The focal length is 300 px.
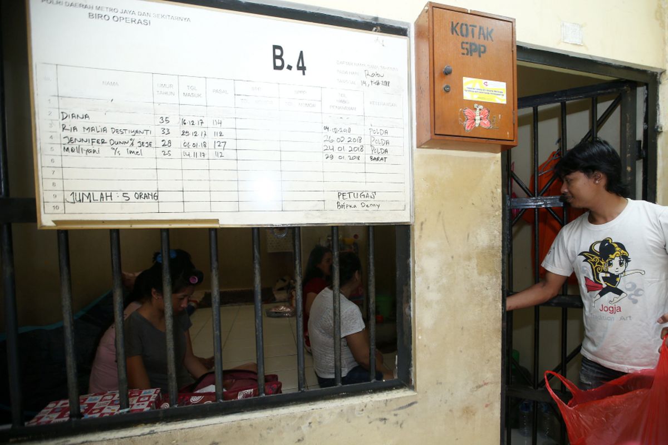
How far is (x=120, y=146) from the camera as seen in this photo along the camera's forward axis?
99 centimetres

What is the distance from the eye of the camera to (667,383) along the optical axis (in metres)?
1.12

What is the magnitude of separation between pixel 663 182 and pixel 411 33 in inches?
67.9

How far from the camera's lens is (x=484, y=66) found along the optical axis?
1228mm

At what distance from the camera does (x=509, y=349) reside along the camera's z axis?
211cm

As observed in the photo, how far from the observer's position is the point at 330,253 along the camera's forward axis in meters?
3.73

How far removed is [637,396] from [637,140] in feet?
4.70

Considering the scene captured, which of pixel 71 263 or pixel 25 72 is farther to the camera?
pixel 71 263

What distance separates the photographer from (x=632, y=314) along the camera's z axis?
1.43 metres

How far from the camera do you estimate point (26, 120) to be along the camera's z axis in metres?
2.77

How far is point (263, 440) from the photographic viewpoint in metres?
1.10

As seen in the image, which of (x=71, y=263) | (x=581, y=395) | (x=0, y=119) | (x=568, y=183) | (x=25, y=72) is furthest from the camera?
(x=71, y=263)

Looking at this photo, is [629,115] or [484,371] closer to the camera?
[484,371]

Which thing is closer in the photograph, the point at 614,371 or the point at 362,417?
the point at 362,417

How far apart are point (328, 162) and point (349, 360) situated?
1735 mm

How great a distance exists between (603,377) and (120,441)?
2.15m

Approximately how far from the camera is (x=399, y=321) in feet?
4.32

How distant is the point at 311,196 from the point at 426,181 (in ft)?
1.59

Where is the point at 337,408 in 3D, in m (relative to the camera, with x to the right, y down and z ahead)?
(0.01, 0.71, 1.17)

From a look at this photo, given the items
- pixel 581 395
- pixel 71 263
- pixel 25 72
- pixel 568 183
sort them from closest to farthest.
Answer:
pixel 581 395
pixel 568 183
pixel 25 72
pixel 71 263

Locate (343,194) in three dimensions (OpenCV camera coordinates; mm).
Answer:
(36, -107, 1180)

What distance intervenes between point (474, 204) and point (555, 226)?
1.44 meters

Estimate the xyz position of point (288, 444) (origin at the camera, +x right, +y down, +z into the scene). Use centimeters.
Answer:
(-17, 82, 112)
